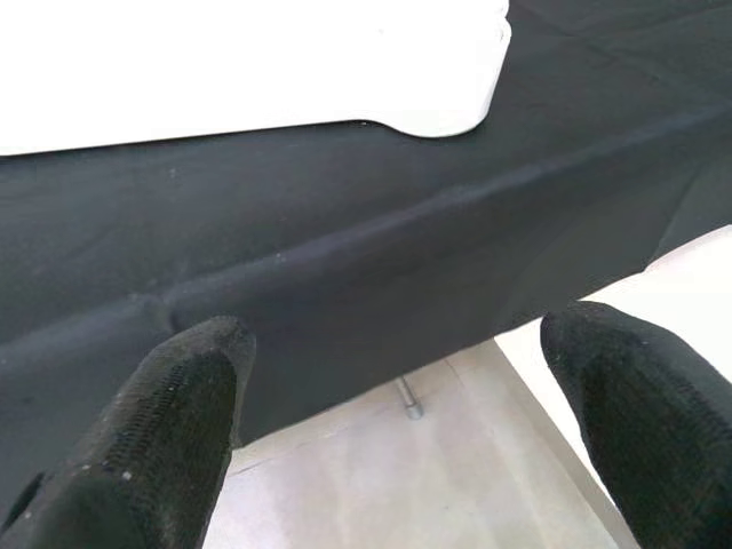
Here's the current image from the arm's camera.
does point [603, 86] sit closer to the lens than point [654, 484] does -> No
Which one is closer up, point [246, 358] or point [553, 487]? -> Of the two, point [246, 358] and point [553, 487], the one nearest the camera is point [246, 358].
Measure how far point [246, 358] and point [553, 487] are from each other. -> A string stretched from point [246, 358] to point [553, 487] would measure 83.3 cm.
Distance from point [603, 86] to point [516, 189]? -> distance from point [516, 189] to point [603, 86] is roughly 10.6 cm
